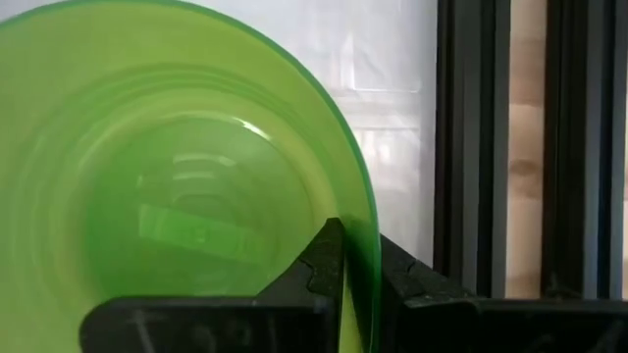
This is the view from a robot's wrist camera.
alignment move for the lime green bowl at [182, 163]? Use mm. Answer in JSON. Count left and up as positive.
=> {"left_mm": 66, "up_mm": 16}
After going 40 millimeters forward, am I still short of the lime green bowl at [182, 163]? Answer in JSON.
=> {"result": false}
